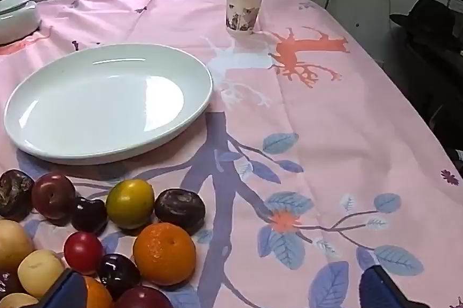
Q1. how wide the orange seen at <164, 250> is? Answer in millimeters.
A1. 44 millimetres.

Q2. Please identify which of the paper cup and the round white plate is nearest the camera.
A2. The round white plate.

